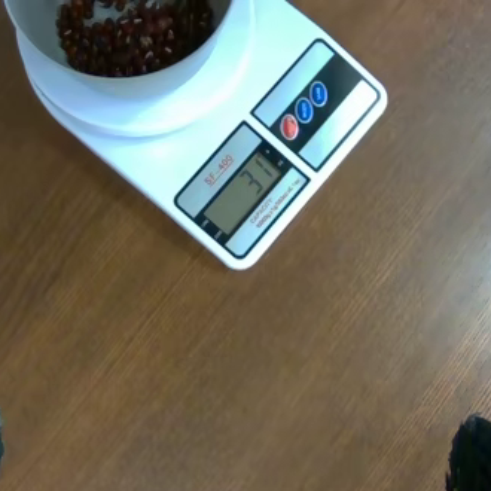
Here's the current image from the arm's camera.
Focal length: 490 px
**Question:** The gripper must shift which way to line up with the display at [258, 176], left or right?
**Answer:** right

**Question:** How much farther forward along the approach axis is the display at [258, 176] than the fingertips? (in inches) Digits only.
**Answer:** 8.7

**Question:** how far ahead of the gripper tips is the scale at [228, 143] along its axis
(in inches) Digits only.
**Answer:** 9.0

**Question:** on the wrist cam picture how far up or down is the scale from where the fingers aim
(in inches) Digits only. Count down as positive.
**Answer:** -0.4

